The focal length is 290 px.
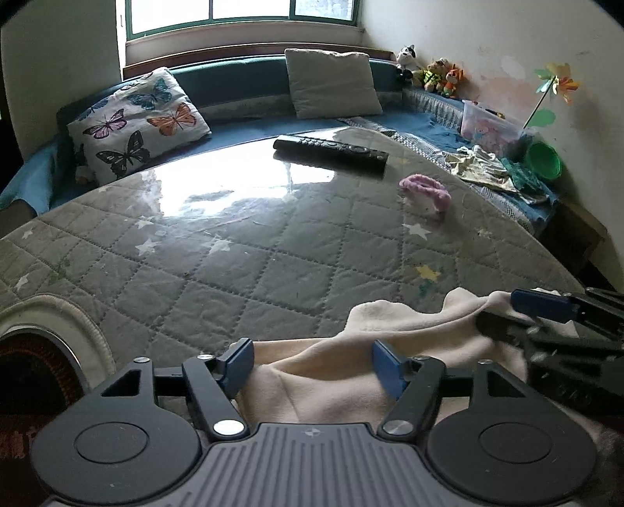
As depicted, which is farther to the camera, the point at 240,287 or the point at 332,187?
the point at 332,187

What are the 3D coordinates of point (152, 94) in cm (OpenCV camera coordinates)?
(-78.5, -87.2, 103.5)

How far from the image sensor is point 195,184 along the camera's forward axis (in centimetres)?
32.7

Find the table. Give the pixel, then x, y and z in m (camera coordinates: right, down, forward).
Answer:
(234, 265), at (-0.067, -0.008, 0.237)

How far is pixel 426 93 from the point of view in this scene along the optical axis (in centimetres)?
163.9

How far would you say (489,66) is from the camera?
49.34 inches

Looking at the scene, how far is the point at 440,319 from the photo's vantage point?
176 millimetres

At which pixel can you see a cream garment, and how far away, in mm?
(344, 382), 149 mm

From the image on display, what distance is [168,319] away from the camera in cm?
19.6

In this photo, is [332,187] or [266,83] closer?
[332,187]

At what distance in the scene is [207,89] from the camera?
4.268 ft

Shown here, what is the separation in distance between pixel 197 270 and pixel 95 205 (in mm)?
223

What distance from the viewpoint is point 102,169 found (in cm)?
93.4

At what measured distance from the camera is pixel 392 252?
0.258 metres

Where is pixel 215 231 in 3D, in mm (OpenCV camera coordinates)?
(-96, -42, 266)

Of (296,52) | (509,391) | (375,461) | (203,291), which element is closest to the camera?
(375,461)

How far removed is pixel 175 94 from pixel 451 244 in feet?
4.760

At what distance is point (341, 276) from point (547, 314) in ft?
0.555

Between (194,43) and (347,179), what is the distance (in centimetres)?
224.1
